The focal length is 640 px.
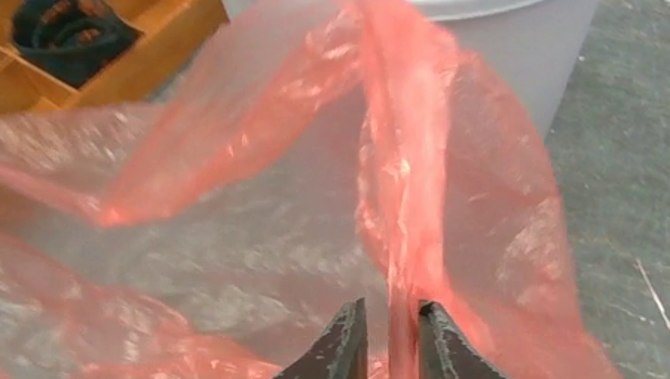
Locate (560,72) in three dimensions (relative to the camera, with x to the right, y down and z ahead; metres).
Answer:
(0.123, -0.064, 0.344)

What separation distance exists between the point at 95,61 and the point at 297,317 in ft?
1.136

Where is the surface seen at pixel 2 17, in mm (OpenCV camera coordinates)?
(-311, -161, 652)

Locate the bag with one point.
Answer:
(262, 226)

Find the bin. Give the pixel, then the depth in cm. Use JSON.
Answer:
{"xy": [513, 18], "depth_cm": 27.0}

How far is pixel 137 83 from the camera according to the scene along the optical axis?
0.605 m

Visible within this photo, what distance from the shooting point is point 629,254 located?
18.74 inches

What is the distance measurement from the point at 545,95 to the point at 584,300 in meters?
0.180

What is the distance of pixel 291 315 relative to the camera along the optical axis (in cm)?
33.7

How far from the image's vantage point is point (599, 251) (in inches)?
18.93

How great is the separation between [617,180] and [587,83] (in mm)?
110

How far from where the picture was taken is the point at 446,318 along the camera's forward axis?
125 mm

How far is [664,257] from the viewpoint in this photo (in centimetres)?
47.2

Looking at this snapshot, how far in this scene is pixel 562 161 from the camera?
532mm

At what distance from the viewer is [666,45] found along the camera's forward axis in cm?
59.9

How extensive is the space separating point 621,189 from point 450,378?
47.3 centimetres
